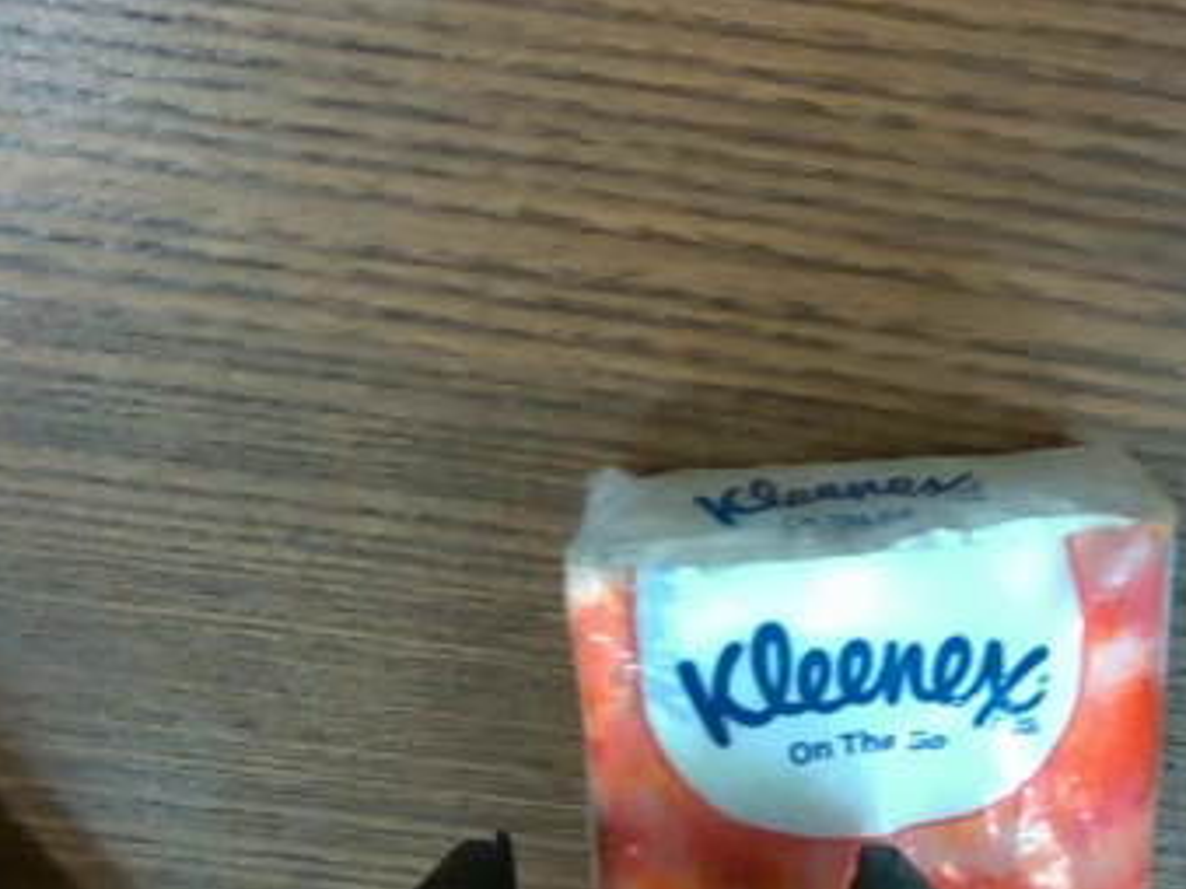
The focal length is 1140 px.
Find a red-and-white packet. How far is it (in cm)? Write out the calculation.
Pixel: (869, 628)
Edges: (593, 799), (1155, 769)
Span in pixels = √((1155 − 593)² + (799 − 769)²) = 563 px
Physical span ≈ 4.9 cm
Depth = focal length × physical span / span in pixels = 1140 × 4.9 / 563 = 9.9 cm
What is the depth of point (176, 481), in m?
0.118
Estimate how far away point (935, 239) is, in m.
0.111
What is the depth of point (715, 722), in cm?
9.4
